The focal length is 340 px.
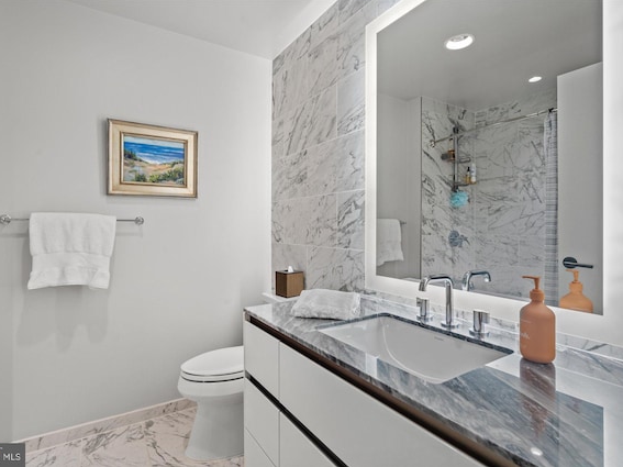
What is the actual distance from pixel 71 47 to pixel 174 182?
0.90 m

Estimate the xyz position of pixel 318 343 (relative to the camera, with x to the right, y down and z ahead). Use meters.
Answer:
(0.02, 0.33, 1.01)

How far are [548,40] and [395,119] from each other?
63cm

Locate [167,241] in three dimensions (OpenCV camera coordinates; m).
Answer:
(-0.92, 0.05, 2.15)

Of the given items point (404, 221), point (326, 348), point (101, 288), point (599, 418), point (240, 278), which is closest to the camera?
point (599, 418)

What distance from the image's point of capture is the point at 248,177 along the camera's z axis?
245 cm

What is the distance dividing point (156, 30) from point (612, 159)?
7.81 feet

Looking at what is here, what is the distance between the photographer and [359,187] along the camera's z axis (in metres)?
1.70

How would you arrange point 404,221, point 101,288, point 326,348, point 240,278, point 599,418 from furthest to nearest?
point 240,278
point 101,288
point 404,221
point 326,348
point 599,418

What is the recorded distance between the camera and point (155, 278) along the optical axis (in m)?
2.11

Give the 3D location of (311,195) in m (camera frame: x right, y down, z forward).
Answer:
(0.00, -0.23, 2.04)

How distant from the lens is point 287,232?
2.31 metres

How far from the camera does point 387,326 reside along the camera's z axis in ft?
4.28

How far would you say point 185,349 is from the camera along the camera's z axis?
2.22 metres

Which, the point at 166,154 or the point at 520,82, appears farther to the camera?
the point at 166,154

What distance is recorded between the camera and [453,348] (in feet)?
3.52

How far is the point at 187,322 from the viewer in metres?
2.22

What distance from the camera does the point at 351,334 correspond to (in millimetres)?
1247

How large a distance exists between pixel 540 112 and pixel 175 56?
2.07 meters

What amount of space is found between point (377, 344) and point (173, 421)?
1542mm

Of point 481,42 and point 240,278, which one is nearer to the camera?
point 481,42

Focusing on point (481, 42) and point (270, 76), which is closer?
point (481, 42)

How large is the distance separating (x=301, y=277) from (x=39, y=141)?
5.31ft
